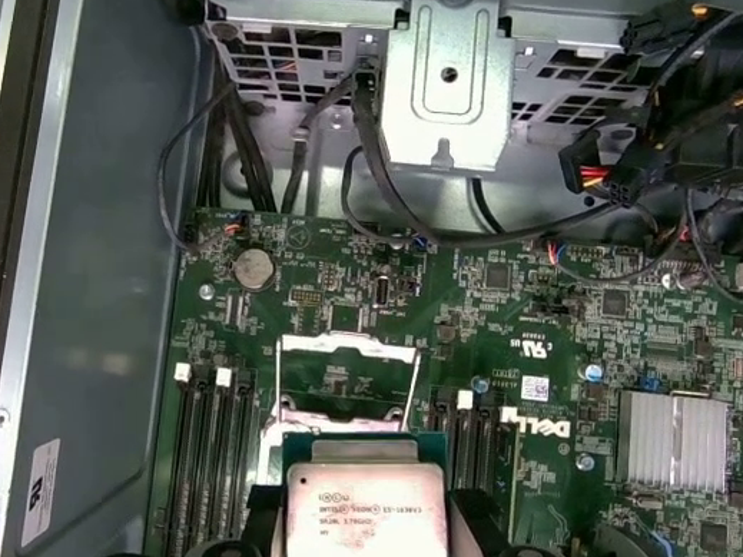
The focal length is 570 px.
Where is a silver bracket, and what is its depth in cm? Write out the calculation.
Pixel: (448, 78)
Edge pixels: (387, 56), (513, 66)
Size in pixels = √((513 − 387)² + (66 − 56)²) = 126 px
True size ≈ 4.7 cm
Distance from the camera = focal length × true size / size in pixels = 570 × 4.7 / 126 = 21.3 cm
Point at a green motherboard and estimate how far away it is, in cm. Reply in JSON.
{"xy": [506, 335], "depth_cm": 28.2}
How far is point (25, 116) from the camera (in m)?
0.149
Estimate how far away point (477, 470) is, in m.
0.273
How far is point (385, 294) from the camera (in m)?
0.277
